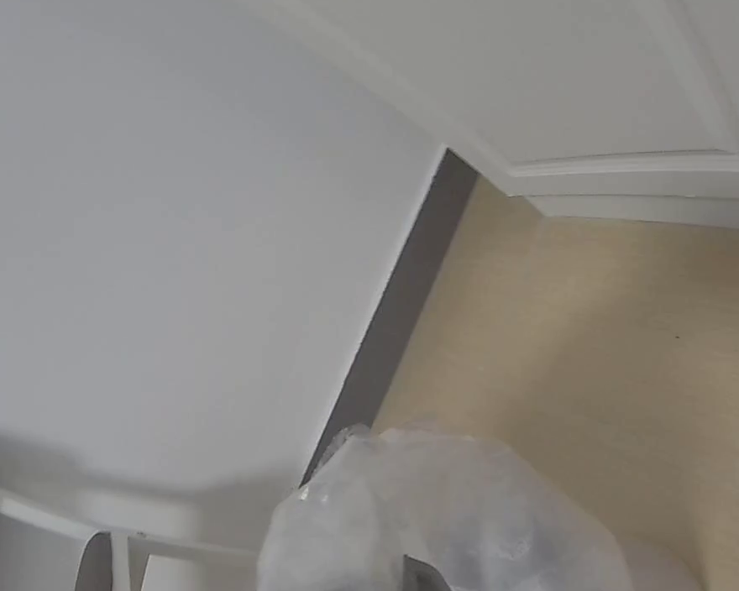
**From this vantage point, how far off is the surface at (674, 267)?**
Depth: 45.3 centimeters.

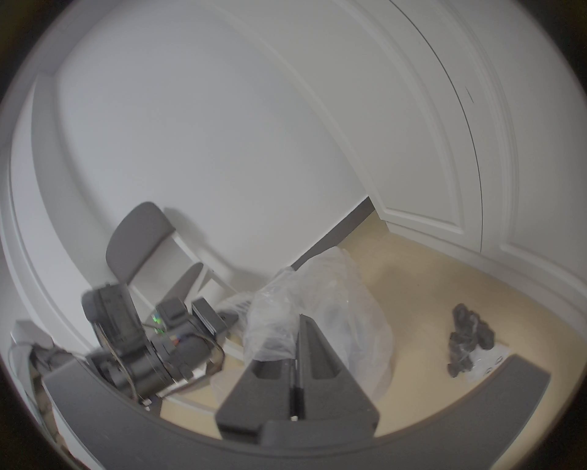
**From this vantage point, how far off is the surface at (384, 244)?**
Depth: 61.3 centimeters.

